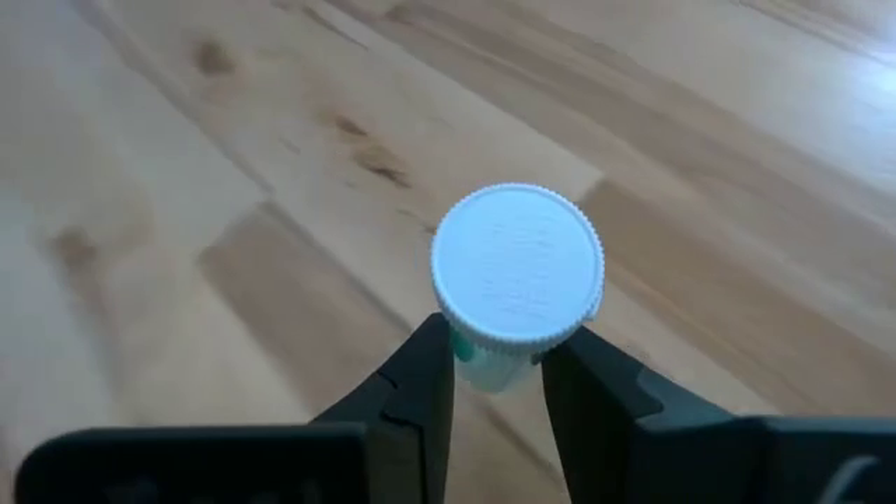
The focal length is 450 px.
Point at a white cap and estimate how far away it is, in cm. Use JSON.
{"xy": [518, 266], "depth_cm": 7.1}
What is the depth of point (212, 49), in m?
0.24
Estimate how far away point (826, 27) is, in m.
0.18
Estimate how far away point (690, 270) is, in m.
0.15
